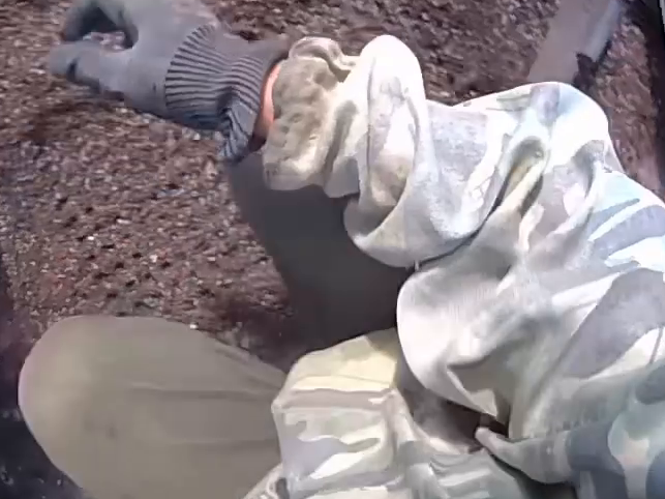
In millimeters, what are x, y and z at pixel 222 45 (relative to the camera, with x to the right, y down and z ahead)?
(-57, -105, 315)

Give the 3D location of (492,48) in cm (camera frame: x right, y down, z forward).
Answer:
(20.2, -24.4, 74.8)

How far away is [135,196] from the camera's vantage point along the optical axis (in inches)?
28.74

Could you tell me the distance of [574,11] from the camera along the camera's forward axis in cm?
77.7

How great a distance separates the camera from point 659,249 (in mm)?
261

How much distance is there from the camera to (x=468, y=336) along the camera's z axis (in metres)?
0.264

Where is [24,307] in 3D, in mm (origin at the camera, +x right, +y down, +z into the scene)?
(-374, 84, 718)

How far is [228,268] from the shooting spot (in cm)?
73.4

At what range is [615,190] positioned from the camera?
285 mm

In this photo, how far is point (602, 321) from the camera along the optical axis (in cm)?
20.8

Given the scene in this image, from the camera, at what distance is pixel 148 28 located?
315mm

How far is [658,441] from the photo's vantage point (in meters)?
0.165
